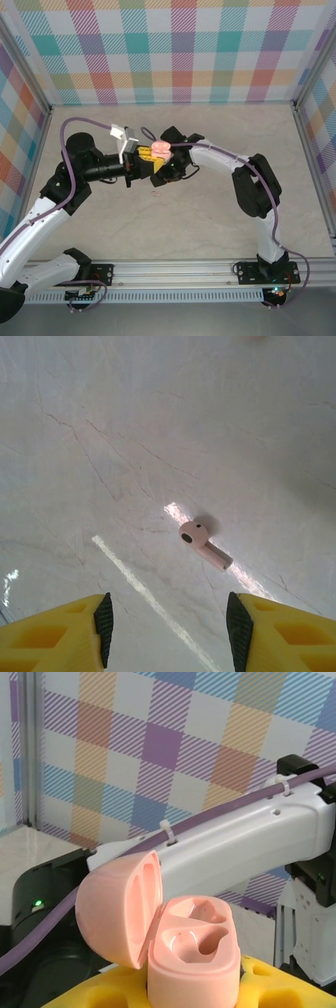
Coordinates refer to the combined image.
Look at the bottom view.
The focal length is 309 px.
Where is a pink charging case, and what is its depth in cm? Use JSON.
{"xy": [195, 982], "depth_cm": 5.8}
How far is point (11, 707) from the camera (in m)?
0.712
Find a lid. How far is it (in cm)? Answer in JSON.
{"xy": [116, 908], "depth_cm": 6.8}
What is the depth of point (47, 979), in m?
0.181
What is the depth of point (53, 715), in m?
0.754
